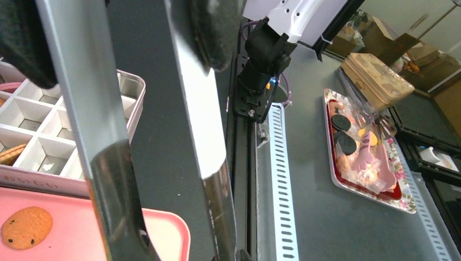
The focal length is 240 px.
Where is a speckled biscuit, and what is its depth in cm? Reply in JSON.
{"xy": [26, 227], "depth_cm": 24.8}
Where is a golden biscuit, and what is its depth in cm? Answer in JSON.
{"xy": [11, 154], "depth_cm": 24.8}
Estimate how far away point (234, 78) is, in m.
0.538
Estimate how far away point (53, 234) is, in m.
0.258
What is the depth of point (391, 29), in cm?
275.0
